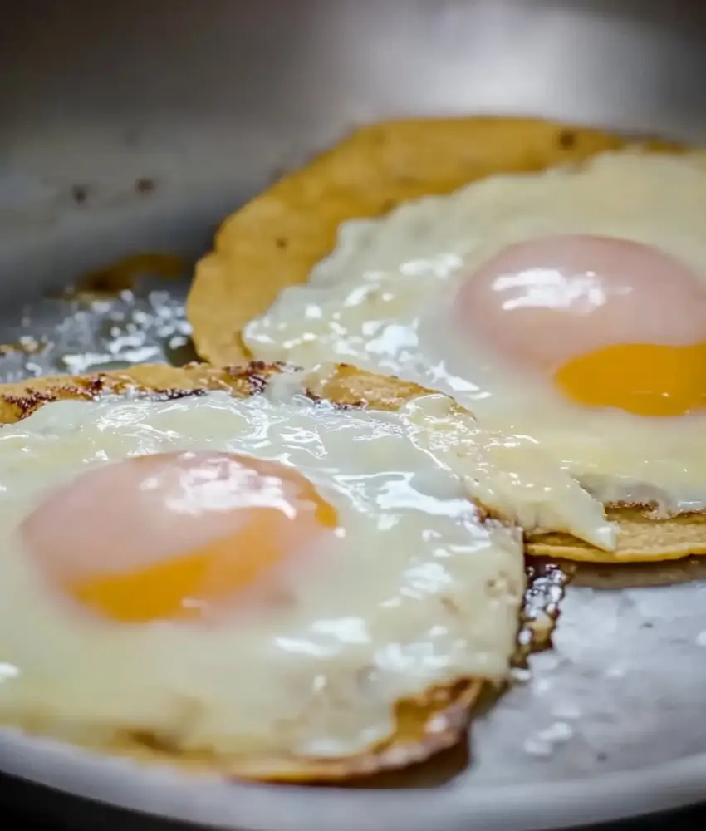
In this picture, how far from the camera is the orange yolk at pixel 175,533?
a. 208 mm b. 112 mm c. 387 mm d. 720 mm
a
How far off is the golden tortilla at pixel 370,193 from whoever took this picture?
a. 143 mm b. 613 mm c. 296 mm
c
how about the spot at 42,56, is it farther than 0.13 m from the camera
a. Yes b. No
a
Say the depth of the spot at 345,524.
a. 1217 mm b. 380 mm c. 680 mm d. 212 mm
d
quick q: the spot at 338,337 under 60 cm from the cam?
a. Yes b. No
a
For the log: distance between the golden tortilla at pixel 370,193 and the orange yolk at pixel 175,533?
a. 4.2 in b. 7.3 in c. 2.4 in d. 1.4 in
a
